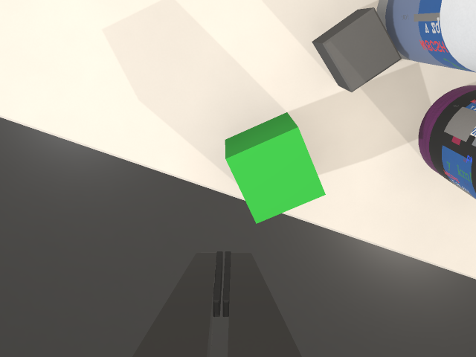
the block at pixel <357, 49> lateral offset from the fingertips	Right: 6.5 cm
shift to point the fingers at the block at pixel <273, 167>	Right: 2.3 cm / up: 0.3 cm
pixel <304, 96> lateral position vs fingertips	Right: 4.4 cm
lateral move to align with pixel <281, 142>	Right: 2.7 cm
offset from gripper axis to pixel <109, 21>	Left: 6.5 cm / up: 7.3 cm
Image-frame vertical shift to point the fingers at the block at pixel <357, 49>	Up
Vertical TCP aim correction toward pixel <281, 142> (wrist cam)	Up
